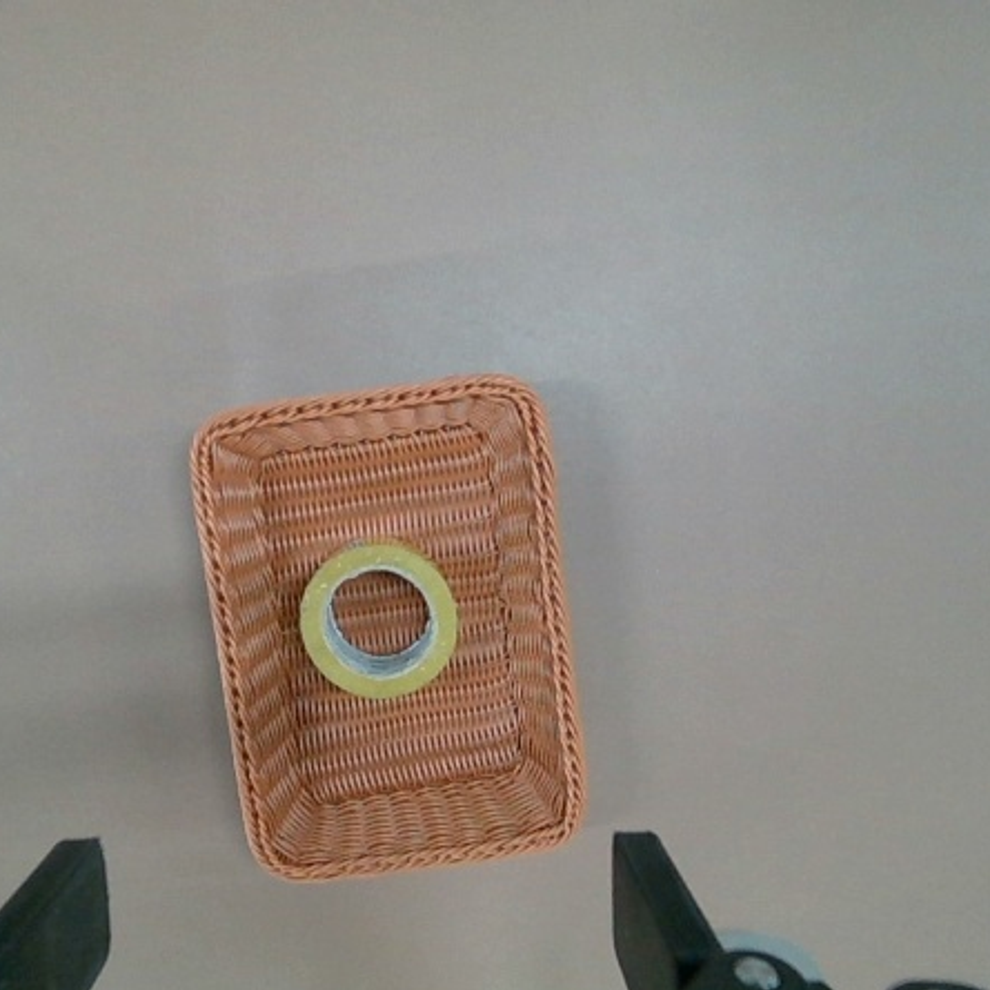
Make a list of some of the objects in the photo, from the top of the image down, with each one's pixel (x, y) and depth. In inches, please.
1. yellow tape roll: [357, 672]; 24.4 in
2. brown wicker basket: [483, 761]; 26.4 in

